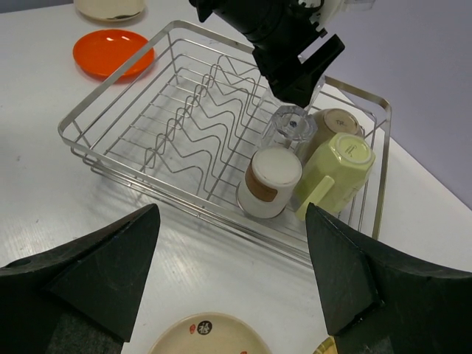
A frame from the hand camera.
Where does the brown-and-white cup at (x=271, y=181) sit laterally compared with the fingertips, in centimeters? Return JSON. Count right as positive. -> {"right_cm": 4.0}
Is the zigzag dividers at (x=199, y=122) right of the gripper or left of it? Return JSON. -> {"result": "left"}
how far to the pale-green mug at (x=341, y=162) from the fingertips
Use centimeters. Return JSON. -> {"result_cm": 24.5}
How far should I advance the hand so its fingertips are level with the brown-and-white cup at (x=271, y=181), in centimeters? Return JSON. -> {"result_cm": 13.7}
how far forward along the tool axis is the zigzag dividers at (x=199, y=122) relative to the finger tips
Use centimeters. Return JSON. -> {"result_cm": 33.0}
